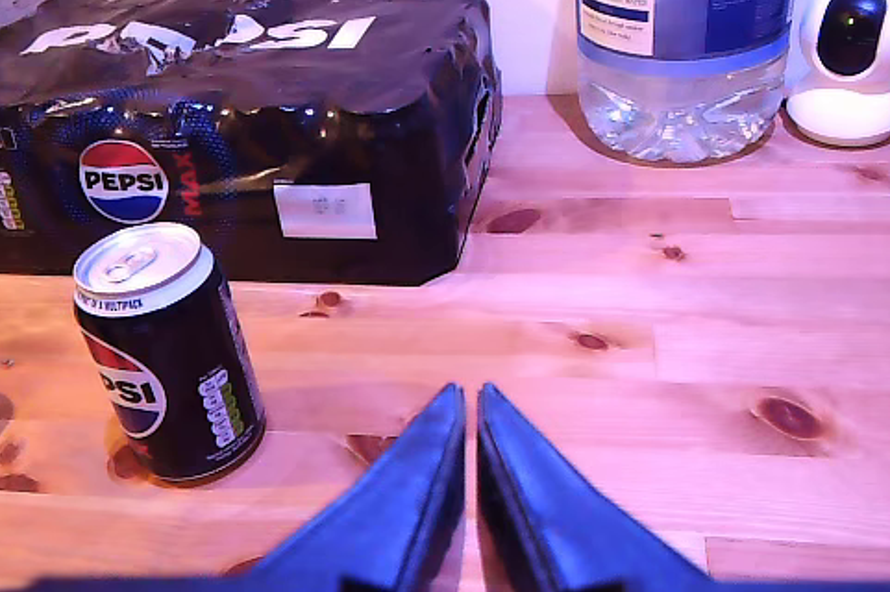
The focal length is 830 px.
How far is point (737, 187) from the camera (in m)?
0.587
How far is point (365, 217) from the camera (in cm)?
50.1
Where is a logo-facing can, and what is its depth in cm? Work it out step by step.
Pixel: (171, 350)
Endpoints: (122, 229), (223, 474)
Size in pixels = sqrt((223 - 122)^2 + (474 - 229)^2) = 265 px
Physical size: about 12.5 cm
Depth = focal length * physical size / size in pixels = 830 * 12.5 / 265 = 39.2 cm
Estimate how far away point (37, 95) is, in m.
0.532
